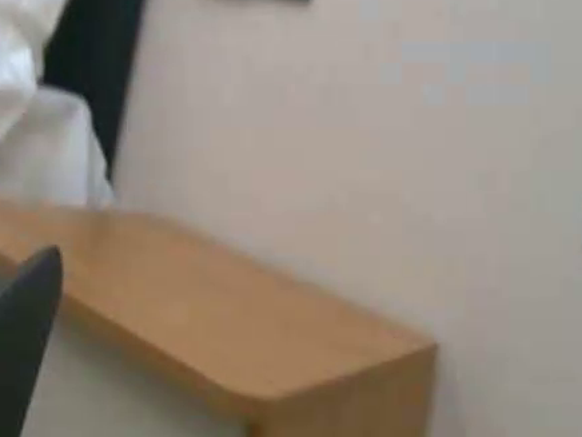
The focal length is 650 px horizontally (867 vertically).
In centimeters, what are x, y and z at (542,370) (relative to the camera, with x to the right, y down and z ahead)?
(23.3, 10.6, 61.3)

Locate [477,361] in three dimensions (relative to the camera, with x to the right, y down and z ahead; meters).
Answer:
(0.182, 0.104, 0.646)

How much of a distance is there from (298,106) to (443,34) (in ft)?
0.593

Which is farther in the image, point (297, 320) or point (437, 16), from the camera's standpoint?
point (437, 16)

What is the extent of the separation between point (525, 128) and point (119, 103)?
1.786 feet

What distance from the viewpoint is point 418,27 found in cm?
68.9

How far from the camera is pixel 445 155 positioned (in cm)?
66.9

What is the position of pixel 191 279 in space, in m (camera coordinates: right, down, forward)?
(-0.090, 0.041, 0.587)

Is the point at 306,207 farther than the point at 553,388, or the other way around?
the point at 306,207

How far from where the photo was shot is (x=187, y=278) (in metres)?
0.592

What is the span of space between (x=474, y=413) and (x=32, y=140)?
1.796 feet

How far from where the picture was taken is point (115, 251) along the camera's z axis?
0.595 metres

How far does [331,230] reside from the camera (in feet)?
2.416

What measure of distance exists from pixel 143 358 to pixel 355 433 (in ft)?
0.604

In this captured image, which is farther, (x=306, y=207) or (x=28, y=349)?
(x=306, y=207)

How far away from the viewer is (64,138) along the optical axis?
821 mm

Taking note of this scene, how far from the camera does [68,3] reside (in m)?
0.859

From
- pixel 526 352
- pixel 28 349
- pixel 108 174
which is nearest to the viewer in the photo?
pixel 28 349

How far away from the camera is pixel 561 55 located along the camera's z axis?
0.612 m

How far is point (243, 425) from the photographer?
389mm

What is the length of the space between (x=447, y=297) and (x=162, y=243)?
0.986 feet

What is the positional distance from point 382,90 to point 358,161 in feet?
0.209

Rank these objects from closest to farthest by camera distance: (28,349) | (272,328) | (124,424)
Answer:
1. (28,349)
2. (124,424)
3. (272,328)
